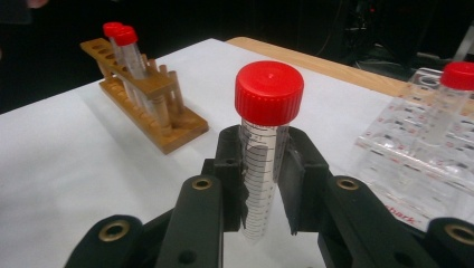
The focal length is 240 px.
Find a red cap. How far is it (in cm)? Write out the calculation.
Pixel: (268, 80)
Opposite edges: (236, 91), (301, 95)
Apparent size = sqrt((301 - 236)^2 + (95 - 91)^2) = 65 px
Real size: about 1.6 cm
Distance = focal length * real size / apparent size = 240 * 1.6 / 65 = 5.9 cm
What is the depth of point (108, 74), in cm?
41.6
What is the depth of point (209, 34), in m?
1.402
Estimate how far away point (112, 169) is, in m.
0.283
